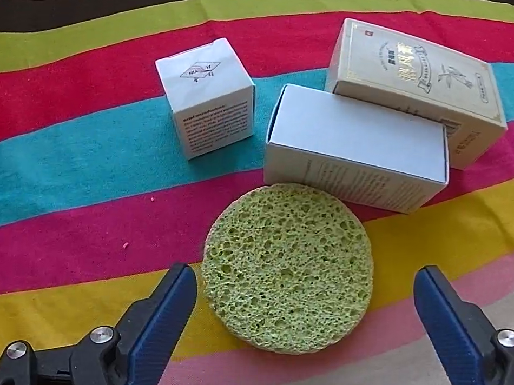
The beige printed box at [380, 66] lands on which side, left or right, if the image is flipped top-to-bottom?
right
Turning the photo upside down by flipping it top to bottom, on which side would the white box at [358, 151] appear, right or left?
right
